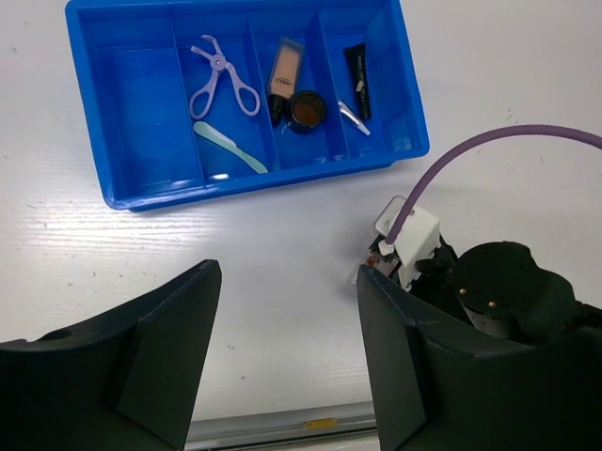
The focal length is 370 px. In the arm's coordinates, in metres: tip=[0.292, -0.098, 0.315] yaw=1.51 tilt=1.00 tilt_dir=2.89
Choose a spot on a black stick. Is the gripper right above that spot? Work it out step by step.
Black stick: at (357, 82)
Going straight down, the gripper lands at: (226, 263)
Error right in the picture ~ 0.160 m
Error up in the picture ~ 0.234 m
Picture right, in the arm's axes = (cos(yaw), sin(yaw)) = (cos(1.51), sin(1.51)) = (0.061, 0.998)
Picture up, in the arm's axes = (-sin(yaw), cos(yaw)) = (-0.998, 0.061)
Move = error right * picture right + error up * picture up = 0.160 * (0.061, 0.998) + 0.234 * (-0.998, 0.061) = (-0.224, 0.174) m
New position = tip + move = (0.292, -0.098) + (-0.224, 0.174) = (0.068, 0.076) m
Distance to move = sqrt((-0.224)**2 + 0.174**2) = 0.284 m
Lined up (within 0.02 m)? 0.284 >= 0.02, so no
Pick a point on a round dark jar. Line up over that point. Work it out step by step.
Round dark jar: at (308, 110)
Going straight down, the gripper lands at: (226, 263)
Error right in the picture ~ 0.088 m
Error up in the picture ~ 0.182 m
Picture right, in the arm's axes = (cos(yaw), sin(yaw)) = (cos(1.51), sin(1.51)) = (0.061, 0.998)
Picture up, in the arm's axes = (-sin(yaw), cos(yaw)) = (-0.998, 0.061)
Move = error right * picture right + error up * picture up = 0.088 * (0.061, 0.998) + 0.182 * (-0.998, 0.061) = (-0.176, 0.099) m
New position = tip + move = (0.292, -0.098) + (-0.176, 0.099) = (0.116, 0.001) m
Distance to move = sqrt((-0.176)**2 + 0.099**2) = 0.202 m
Lined up before the move (within 0.02 m)? 0.202 >= 0.02, so no
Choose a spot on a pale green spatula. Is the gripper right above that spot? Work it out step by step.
Pale green spatula: at (230, 147)
Going straight down, the gripper lands at: (226, 263)
Error right in the picture ~ 0.002 m
Error up in the picture ~ 0.138 m
Picture right, in the arm's axes = (cos(yaw), sin(yaw)) = (cos(1.51), sin(1.51)) = (0.061, 0.998)
Picture up, in the arm's axes = (-sin(yaw), cos(yaw)) = (-0.998, 0.061)
Move = error right * picture right + error up * picture up = 0.002 * (0.061, 0.998) + 0.138 * (-0.998, 0.061) = (-0.138, 0.010) m
New position = tip + move = (0.292, -0.098) + (-0.138, 0.010) = (0.154, -0.088) m
Distance to move = sqrt((-0.138)**2 + 0.010**2) = 0.138 m
Lined up (within 0.02 m)? 0.138 >= 0.02, so no
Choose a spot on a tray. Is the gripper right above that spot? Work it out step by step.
Tray: at (133, 104)
Going straight down, the gripper lands at: (226, 263)
Error right in the picture ~ -0.110 m
Error up in the picture ~ 0.181 m
Picture right, in the arm's axes = (cos(yaw), sin(yaw)) = (cos(1.51), sin(1.51)) = (0.061, 0.998)
Picture up, in the arm's axes = (-sin(yaw), cos(yaw)) = (-0.998, 0.061)
Move = error right * picture right + error up * picture up = -0.110 * (0.061, 0.998) + 0.181 * (-0.998, 0.061) = (-0.187, -0.099) m
New position = tip + move = (0.292, -0.098) + (-0.187, -0.099) = (0.105, -0.197) m
Distance to move = sqrt((-0.187)**2 + (-0.099)**2) = 0.212 m
Lined up (within 0.02 m)? 0.212 >= 0.02, so no
